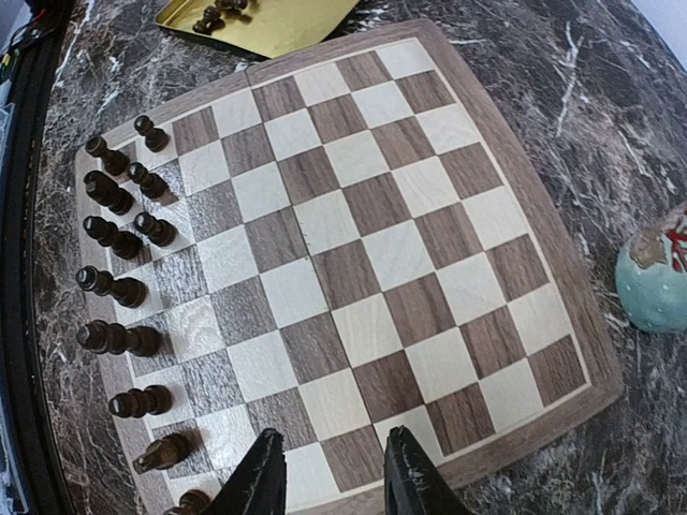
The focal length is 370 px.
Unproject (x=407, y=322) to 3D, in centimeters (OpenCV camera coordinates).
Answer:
(3.7, 3.2, 18.0)

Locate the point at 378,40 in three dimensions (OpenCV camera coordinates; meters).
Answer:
(0.031, -0.153, 0.226)

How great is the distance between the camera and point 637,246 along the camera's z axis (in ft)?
0.607

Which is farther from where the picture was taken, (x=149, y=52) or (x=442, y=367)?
(x=149, y=52)

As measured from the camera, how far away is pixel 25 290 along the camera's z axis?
0.731 ft

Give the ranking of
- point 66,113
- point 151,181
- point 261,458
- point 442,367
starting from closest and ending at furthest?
point 261,458, point 442,367, point 151,181, point 66,113

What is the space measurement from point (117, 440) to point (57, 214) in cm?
18.0

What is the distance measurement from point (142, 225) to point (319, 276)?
9.8 centimetres

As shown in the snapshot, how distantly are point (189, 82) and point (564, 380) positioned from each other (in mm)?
334

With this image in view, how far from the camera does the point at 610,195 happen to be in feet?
0.728

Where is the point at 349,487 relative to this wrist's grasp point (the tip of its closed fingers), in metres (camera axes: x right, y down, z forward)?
(0.008, 0.064, 0.068)

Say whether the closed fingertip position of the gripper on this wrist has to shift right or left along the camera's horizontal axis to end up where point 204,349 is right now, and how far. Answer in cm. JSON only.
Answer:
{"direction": "left", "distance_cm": 6.9}

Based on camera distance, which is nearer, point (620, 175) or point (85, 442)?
point (85, 442)

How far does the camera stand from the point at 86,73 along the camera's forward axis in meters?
0.277

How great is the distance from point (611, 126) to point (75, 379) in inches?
18.17

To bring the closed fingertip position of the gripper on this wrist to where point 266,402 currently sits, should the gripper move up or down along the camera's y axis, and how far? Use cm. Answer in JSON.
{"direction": "down", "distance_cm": 2.1}

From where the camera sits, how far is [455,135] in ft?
0.667

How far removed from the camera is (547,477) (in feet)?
0.581

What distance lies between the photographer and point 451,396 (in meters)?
0.169

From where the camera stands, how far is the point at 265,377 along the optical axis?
178 mm

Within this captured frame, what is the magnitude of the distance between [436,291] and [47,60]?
1.520 ft

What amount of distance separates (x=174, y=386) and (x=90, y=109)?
0.256 meters

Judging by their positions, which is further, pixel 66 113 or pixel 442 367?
pixel 66 113

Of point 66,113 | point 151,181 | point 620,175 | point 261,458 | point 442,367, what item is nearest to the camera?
point 261,458

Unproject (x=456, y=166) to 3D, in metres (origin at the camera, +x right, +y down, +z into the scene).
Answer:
(0.070, -0.053, 0.199)

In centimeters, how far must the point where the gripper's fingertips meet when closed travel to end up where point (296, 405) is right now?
8.5

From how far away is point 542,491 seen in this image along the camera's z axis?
17.5 centimetres
